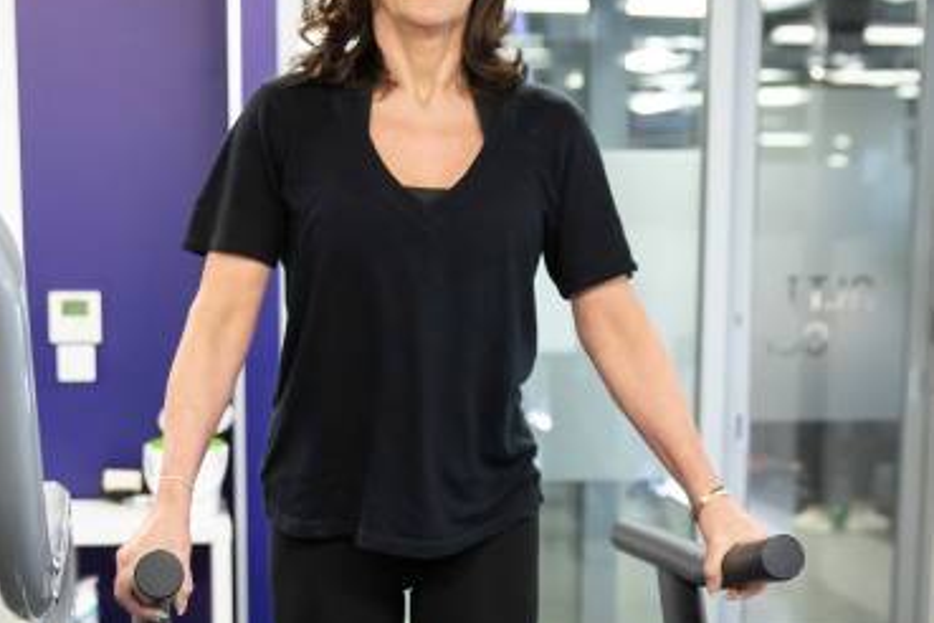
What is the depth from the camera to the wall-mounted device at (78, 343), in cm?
449.2
